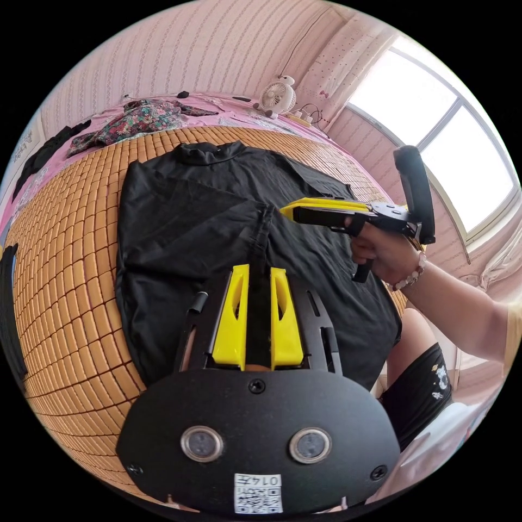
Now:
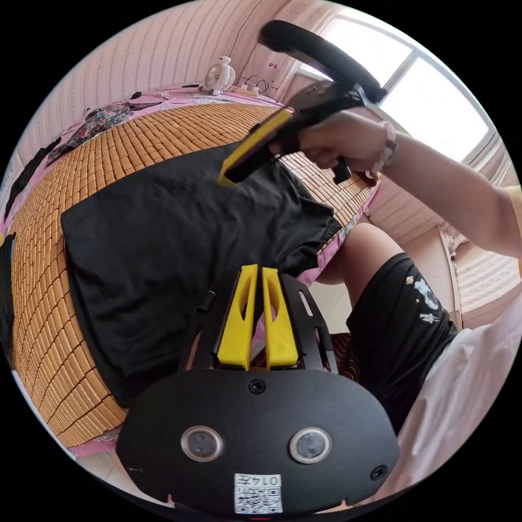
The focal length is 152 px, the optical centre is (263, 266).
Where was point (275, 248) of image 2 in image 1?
[370, 359]
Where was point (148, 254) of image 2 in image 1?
hidden
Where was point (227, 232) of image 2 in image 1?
[344, 352]
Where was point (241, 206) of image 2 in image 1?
[351, 319]
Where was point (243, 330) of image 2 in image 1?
moved
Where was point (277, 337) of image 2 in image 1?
moved
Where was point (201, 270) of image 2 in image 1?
hidden
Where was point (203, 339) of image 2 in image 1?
on the gripper
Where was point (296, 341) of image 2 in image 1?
on the gripper
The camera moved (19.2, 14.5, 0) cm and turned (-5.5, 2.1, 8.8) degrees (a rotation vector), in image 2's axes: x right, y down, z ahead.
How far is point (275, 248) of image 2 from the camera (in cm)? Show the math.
Same point in image 1: (370, 359)
Lens distortion: too large to triangulate
Depth ≈ 23.0 cm
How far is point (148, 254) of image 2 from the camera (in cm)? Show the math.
Same point in image 1: hidden, so can't triangulate
Depth ≈ 16.7 cm
